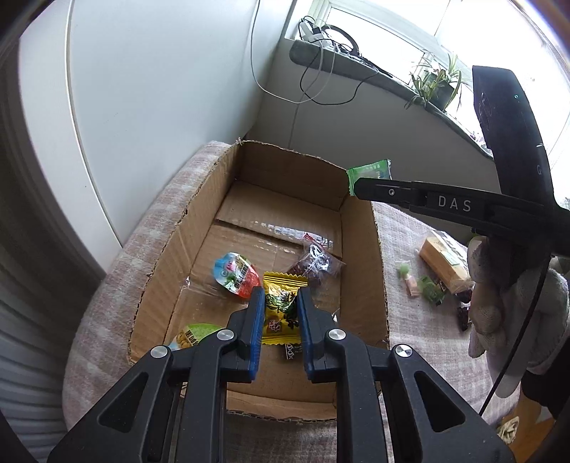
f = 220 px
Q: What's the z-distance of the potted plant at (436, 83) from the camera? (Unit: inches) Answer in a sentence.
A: The z-distance from the camera to the potted plant at (436, 83) is 15.6 in.
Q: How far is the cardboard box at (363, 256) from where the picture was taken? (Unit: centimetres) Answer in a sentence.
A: Measured from the camera, the cardboard box at (363, 256) is 20.9 cm away.
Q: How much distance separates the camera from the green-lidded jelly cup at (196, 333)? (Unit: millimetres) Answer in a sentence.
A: The green-lidded jelly cup at (196, 333) appears at a camera distance of 139 mm.
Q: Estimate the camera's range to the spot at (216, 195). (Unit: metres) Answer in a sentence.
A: From the lens, the spot at (216, 195) is about 0.226 m away.
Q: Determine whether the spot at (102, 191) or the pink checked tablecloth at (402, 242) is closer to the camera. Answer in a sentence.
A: Weighing the spot at (102, 191) against the pink checked tablecloth at (402, 242) for camera distance, the nearer is the spot at (102, 191).
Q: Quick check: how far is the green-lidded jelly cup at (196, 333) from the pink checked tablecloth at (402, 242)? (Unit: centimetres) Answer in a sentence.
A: The pink checked tablecloth at (402, 242) lies at a distance from the green-lidded jelly cup at (196, 333) of about 31.1 cm.
